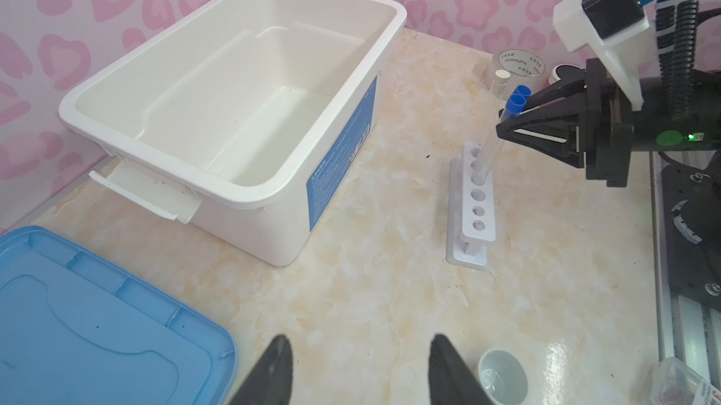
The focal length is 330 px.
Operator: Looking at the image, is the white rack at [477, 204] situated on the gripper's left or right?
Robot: Right
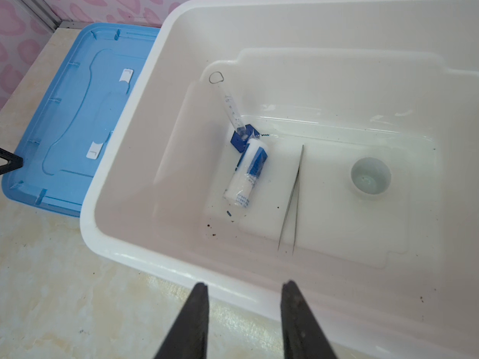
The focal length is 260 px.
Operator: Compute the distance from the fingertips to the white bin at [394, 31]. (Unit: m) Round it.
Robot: ~0.24m
